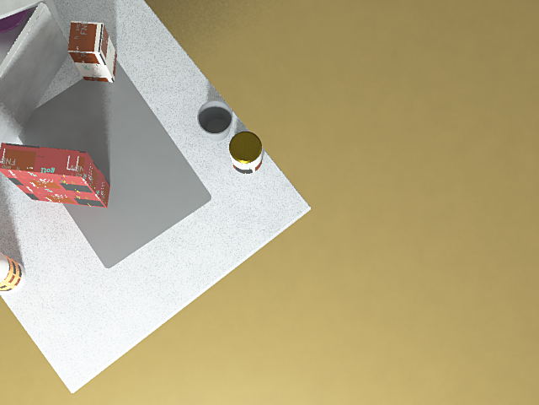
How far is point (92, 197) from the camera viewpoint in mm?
2243

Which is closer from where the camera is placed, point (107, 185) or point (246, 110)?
point (107, 185)

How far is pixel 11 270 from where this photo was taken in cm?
218.4

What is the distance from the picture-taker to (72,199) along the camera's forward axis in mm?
2288

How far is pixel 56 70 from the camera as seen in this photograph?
2398mm

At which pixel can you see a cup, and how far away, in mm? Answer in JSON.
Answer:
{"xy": [215, 119], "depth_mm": 2381}

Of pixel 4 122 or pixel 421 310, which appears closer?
pixel 4 122

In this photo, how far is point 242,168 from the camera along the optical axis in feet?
7.553

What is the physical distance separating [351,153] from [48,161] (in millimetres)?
1269

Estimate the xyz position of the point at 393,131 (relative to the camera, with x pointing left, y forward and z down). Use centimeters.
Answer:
(-38.2, 312.3, -21.9)

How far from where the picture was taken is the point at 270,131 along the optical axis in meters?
3.125

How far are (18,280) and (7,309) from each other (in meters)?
0.809

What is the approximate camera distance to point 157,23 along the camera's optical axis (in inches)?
95.90

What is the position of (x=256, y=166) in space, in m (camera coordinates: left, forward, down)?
(0.030, 2.318, -0.082)

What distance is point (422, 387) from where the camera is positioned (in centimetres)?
296.3

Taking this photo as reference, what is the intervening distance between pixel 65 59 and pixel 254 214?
58.7cm

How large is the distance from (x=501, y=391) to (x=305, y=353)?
0.582m

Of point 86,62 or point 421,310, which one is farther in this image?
point 421,310
